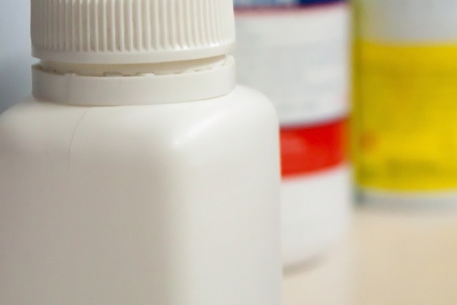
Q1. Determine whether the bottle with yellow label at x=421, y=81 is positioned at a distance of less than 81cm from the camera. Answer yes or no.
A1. Yes

